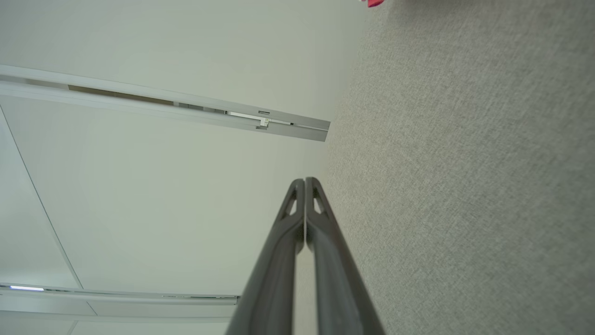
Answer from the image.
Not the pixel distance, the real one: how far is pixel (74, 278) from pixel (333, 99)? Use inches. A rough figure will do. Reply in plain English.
Measured point to point, pixel (74, 278) and pixel (333, 99) are 53 inches apart.
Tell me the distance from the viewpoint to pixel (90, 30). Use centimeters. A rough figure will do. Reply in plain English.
In camera coordinates, pixel (90, 30) has a depth of 56 centimeters.
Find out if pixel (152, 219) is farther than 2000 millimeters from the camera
no
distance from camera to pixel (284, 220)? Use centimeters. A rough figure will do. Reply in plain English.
The distance from the camera to pixel (284, 220) is 8 centimeters.
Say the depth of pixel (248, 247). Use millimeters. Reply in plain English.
The z-distance from the camera to pixel (248, 247) is 1033 millimeters.
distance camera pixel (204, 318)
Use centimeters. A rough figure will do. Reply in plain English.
Pixel (204, 318) appears at a camera distance of 122 centimeters.
